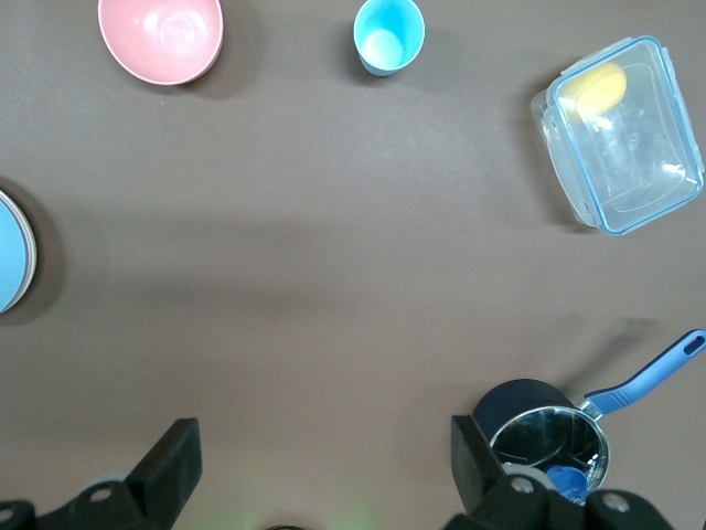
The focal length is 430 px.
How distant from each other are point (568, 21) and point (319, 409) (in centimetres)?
61.9

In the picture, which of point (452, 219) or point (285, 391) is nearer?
point (452, 219)

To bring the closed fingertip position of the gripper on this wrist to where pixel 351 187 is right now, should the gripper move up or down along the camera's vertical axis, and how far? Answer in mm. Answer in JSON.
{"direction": "up", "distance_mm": 165}

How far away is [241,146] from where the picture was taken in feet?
1.814

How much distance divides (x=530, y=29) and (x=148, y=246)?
22.48 inches

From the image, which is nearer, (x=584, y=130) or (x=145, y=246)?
(x=584, y=130)

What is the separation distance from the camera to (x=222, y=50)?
0.529 meters

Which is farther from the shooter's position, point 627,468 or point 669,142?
point 627,468

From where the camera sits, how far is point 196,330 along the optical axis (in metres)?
0.603

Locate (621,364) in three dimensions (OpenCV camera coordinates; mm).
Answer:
(396, 146, 630)

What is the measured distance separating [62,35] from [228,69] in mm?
205

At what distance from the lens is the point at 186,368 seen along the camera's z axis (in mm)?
614

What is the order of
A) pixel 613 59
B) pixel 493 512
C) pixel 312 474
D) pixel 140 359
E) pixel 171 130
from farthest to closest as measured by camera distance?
pixel 312 474 → pixel 140 359 → pixel 171 130 → pixel 613 59 → pixel 493 512

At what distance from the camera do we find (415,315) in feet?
1.989

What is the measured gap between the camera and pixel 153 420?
24.79 inches

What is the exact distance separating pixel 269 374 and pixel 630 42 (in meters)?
0.612

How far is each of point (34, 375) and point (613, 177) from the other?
2.715ft

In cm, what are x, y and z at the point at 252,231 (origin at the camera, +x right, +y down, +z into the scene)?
(-14.0, -4.8, 57.6)

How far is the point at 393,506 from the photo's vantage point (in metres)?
0.674

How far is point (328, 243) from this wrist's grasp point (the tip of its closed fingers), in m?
0.428

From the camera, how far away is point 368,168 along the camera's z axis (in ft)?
1.846

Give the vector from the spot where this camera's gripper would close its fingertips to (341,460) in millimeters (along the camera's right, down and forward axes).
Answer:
(-11, 239, 490)

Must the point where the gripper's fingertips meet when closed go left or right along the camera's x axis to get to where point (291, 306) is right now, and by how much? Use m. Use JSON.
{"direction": "left", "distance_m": 0.079}

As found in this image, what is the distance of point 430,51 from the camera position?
1.752ft

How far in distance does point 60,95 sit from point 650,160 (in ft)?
2.419

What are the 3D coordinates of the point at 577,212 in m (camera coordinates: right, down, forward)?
(0.277, -0.068, 0.531)

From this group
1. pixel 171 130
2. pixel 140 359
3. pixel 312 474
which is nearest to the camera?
pixel 171 130
